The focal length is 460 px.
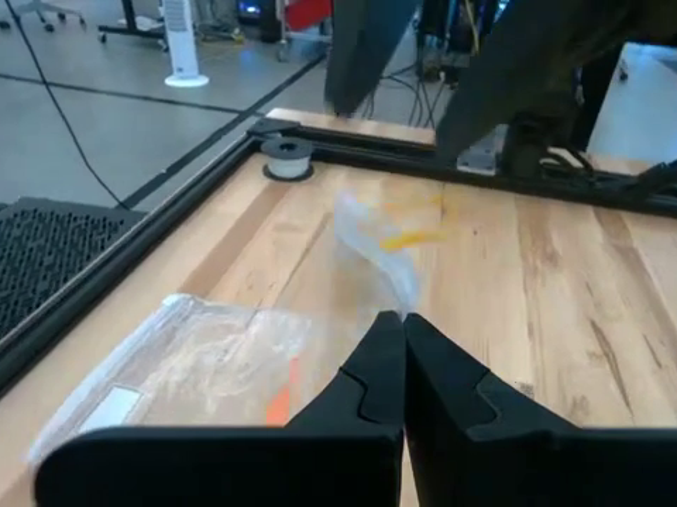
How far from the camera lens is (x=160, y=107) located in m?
2.991

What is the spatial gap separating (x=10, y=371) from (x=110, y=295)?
0.098 m

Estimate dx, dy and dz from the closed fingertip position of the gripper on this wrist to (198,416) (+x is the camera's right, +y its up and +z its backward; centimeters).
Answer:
(-10.9, -8.9, -19.9)

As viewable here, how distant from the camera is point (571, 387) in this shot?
33.8 cm

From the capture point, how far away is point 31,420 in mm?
303

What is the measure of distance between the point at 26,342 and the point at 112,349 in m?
0.055

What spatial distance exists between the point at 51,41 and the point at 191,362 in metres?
4.955

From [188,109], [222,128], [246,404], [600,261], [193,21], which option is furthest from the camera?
[193,21]

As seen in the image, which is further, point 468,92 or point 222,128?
point 222,128

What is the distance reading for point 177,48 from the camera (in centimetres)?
326.2

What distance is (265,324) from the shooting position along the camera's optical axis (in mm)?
380

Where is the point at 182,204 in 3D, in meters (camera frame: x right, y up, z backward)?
(-0.168, 0.052, -0.502)

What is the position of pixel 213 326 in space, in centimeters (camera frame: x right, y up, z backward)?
(-10.1, -5.9, -37.6)

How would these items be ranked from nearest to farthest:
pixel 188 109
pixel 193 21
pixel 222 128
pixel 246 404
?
pixel 246 404, pixel 222 128, pixel 188 109, pixel 193 21

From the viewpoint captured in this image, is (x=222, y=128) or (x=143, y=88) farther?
(x=143, y=88)

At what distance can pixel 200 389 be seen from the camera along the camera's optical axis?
1.065 ft

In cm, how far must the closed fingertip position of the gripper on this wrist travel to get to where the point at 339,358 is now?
25.3

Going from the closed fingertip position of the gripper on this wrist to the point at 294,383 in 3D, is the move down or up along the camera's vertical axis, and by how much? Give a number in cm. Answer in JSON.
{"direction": "down", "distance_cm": 7.4}

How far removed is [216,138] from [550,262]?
243.9 centimetres

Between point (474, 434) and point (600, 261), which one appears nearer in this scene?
point (474, 434)

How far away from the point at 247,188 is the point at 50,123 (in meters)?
2.724

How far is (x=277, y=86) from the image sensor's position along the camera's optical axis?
3.476m

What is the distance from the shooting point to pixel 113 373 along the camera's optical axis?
33.1 cm

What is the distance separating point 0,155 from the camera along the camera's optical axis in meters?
2.344

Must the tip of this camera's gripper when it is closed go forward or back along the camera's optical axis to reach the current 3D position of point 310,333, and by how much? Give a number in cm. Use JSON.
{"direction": "forward", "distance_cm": 26.6}

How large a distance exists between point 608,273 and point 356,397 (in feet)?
1.579

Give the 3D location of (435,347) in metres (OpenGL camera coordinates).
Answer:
(0.018, -0.017, -0.084)
